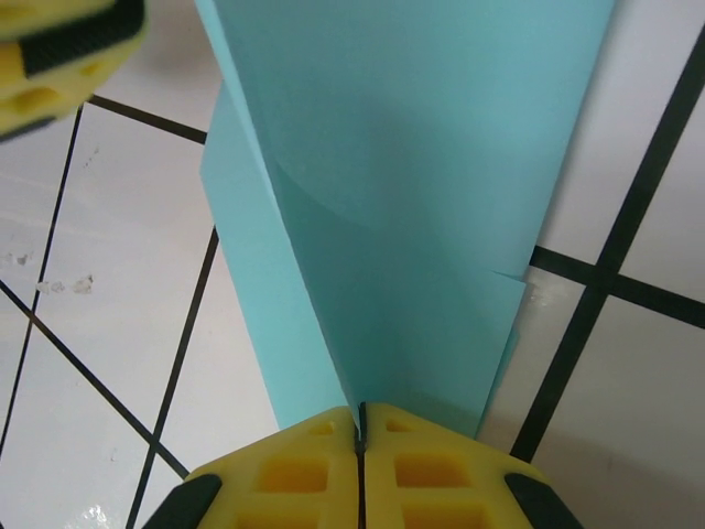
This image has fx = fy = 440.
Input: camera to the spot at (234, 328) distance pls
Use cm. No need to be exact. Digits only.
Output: 13
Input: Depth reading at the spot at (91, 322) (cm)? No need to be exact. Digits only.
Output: 17
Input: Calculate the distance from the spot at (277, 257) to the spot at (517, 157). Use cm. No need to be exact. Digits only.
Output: 6
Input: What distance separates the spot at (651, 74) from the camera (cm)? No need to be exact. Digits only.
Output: 8
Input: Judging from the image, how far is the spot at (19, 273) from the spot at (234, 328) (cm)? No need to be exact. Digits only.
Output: 14
